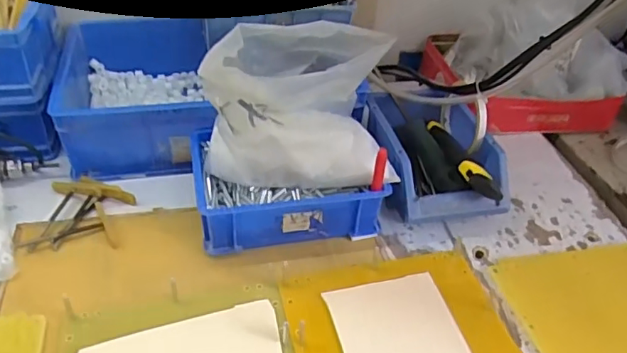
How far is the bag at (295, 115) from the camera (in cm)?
56.9
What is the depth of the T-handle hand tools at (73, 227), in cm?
58.7
